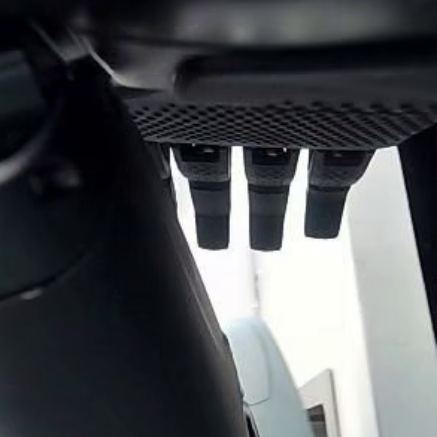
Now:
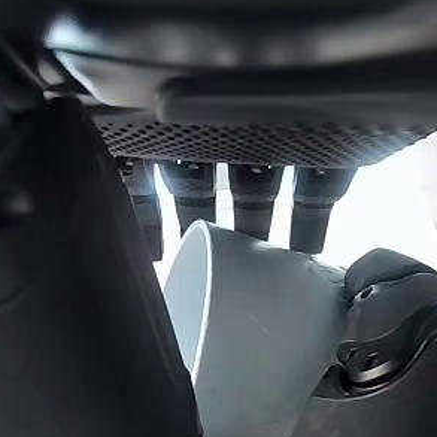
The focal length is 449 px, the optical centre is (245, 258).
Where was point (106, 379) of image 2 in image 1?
on the gripper
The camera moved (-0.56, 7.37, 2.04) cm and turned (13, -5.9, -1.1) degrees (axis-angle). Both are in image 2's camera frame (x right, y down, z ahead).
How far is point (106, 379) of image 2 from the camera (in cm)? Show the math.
In image 1: it moves with the camera, so can't triangulate
Estimated depth ≈ 5.6 cm
